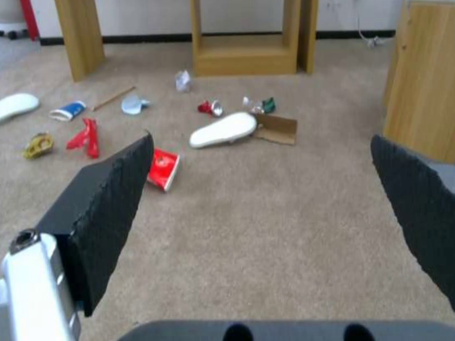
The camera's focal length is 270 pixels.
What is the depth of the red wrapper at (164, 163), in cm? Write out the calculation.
Real size ≈ 11.7 cm
Edges: (157, 186), (168, 152)
Apparent size = √((168 − 157)² + (186 − 152)²) = 36 px
Depth = focal length × real size / apparent size = 270 × 11.7 / 36 = 87.8 cm
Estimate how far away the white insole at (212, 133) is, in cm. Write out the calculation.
Real size ≈ 25.7 cm
Edges: (189, 142), (255, 119)
Apparent size = √((255 − 189)² + (142 − 119)²) = 70 px
Depth = focal length × real size / apparent size = 270 × 25.7 / 70 = 99.1 cm
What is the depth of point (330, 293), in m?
0.578
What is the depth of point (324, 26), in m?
2.055
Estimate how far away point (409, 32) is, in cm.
82.3
